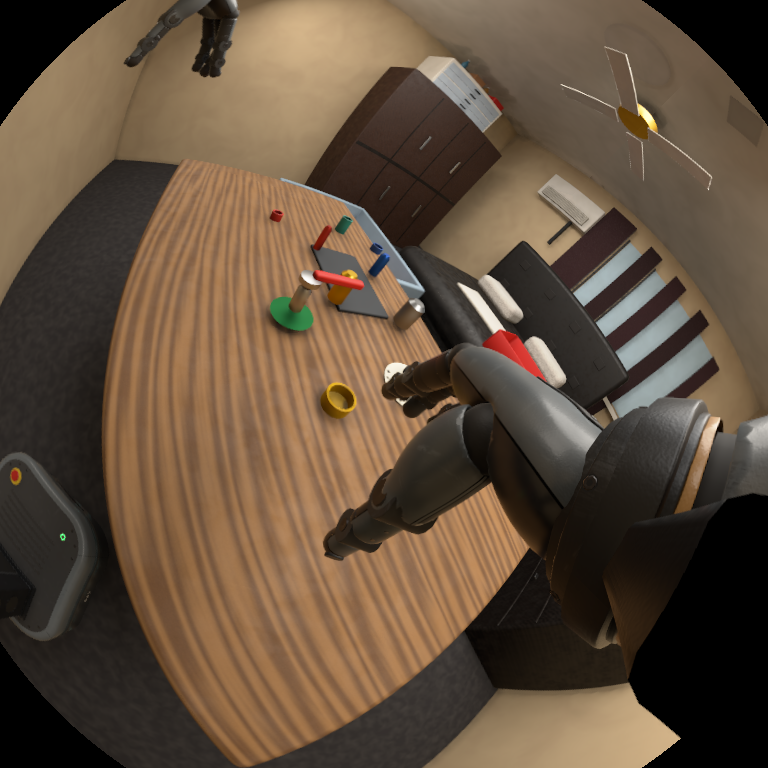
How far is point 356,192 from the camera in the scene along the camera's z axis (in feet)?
8.493

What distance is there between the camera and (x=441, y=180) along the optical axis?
2.770 metres

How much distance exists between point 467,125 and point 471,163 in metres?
0.569

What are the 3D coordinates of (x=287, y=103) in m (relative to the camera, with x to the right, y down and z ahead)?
(-1.015, -2.949, 1.732)

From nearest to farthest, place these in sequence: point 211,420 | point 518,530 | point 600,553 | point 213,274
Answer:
1. point 600,553
2. point 518,530
3. point 211,420
4. point 213,274

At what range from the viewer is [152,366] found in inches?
10.08

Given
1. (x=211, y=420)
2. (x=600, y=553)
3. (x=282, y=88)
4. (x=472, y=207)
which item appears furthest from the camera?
(x=472, y=207)

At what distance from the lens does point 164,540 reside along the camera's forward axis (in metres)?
0.176

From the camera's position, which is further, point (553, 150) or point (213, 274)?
point (553, 150)

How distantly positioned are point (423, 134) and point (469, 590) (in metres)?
3.500

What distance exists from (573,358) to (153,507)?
10.360 ft

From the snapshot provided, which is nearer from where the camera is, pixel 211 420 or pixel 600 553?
pixel 600 553

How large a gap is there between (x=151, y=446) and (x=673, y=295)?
3.841m

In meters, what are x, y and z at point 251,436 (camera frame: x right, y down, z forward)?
(-0.156, 0.062, 0.299)

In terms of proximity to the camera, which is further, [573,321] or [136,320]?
[573,321]

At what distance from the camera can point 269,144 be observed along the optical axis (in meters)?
2.104

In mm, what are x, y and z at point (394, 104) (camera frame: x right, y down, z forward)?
(101, -2700, 1723)

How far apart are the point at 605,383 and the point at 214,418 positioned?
10.075ft

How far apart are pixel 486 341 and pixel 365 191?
7.474 ft

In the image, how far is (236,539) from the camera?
22.3 centimetres

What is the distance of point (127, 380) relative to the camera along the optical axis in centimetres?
22.6

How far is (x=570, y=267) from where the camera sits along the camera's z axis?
263.3cm

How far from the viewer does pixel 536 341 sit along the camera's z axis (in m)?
2.318
